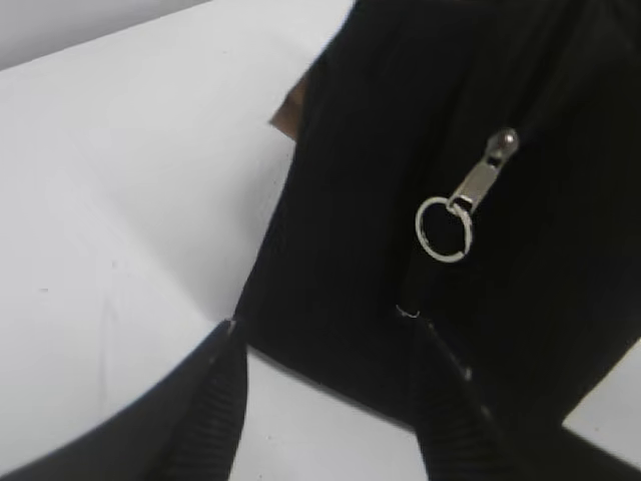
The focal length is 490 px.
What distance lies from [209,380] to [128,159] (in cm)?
19.4

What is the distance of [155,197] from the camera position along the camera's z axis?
0.796 ft

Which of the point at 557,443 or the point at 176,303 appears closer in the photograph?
the point at 557,443

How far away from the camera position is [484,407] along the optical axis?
81mm

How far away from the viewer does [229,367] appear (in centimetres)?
10.0

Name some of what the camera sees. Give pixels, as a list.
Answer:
- zipper [471, 191]

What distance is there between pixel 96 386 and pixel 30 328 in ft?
0.120

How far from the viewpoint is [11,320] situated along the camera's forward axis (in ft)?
0.641

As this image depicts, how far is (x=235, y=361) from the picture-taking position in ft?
0.342

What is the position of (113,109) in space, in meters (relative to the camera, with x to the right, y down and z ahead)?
(-0.116, -0.065, 0.274)

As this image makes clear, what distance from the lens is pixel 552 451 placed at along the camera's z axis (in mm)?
68

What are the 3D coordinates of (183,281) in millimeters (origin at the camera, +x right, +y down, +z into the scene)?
(-62, 24, 219)

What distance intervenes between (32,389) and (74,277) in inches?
1.90

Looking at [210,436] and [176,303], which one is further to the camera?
[176,303]

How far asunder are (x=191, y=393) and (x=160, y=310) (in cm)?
13.3

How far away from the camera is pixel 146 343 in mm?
199

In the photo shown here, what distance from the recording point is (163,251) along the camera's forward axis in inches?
8.87

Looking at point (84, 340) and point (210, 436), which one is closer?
point (210, 436)
